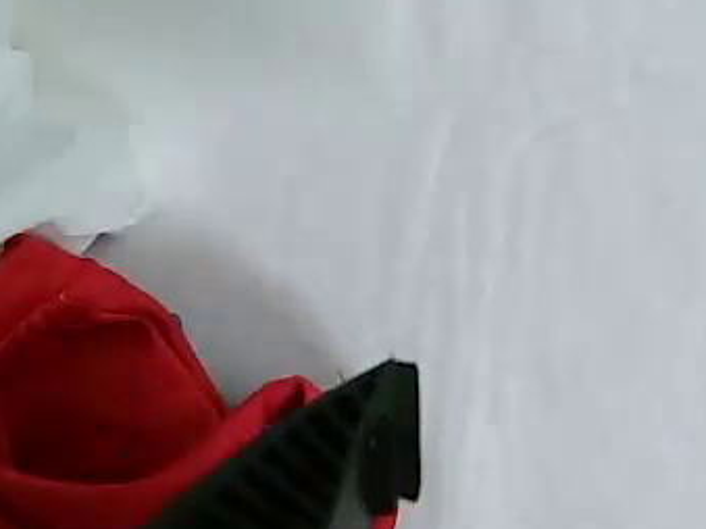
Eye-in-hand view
1. What distance is the point at x=125, y=494 from the camera at, in centimetres? No need to be exact.
18 cm.
2. the camera and the point at x=436, y=259 more than 10 cm apart?
Yes.
3. How far off is the point at x=57, y=23 from whoever took this picture, in centimetres? No need to be exact.
24 cm.
4. Along the viewing direction, how far away is the point at x=548, y=392, in centimetres? No need to be exact.
24 cm.
